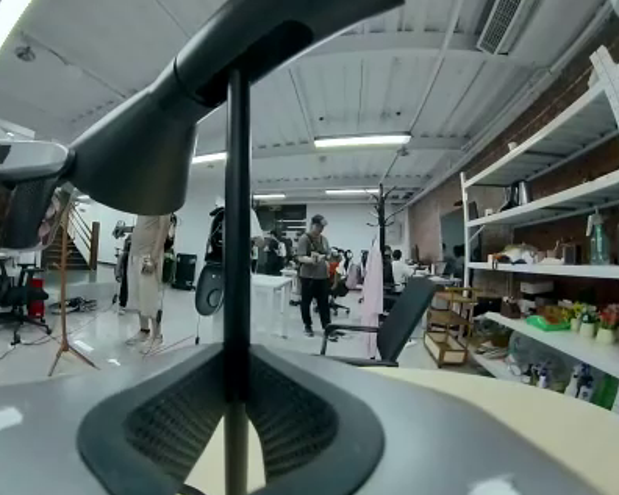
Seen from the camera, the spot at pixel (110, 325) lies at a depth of 6.9 feet.
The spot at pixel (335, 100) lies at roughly 8.5 feet from the camera.
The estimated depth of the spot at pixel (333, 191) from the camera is 15.5 feet.
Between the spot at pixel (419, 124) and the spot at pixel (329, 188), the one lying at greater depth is the spot at pixel (329, 188).
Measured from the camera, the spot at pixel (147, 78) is 5.7 feet away.
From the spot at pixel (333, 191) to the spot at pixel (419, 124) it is 6.7 feet.
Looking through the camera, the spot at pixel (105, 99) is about 6.0 feet away.
